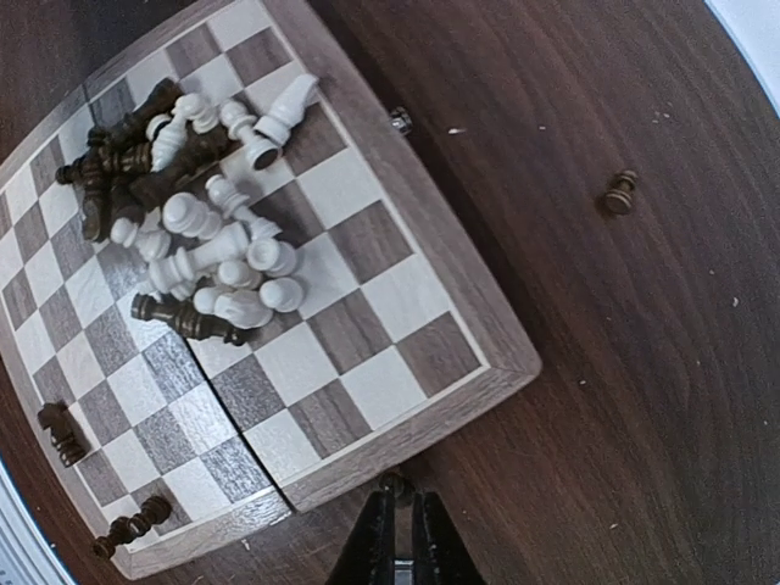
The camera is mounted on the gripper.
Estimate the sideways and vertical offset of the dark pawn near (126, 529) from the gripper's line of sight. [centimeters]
Aiming the tool tip at the dark pawn near (126, 529) without moving forward requires 15.8cm to the left and 11.0cm down.
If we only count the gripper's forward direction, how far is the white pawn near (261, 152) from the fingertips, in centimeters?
The forward offset of the white pawn near (261, 152) from the gripper's fingertips along the approach axis is 12.2cm.
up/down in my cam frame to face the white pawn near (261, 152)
For pointing at the white pawn near (261, 152), the required shift in the wrist image is up.
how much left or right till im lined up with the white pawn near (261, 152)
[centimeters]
The side-to-side move that centers the gripper on the white pawn near (261, 152) is 6.3cm to the left.
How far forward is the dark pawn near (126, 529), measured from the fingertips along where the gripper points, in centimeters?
Depth-wise, along the approach, the dark pawn near (126, 529) lies in front of the fingers by 4.2cm.
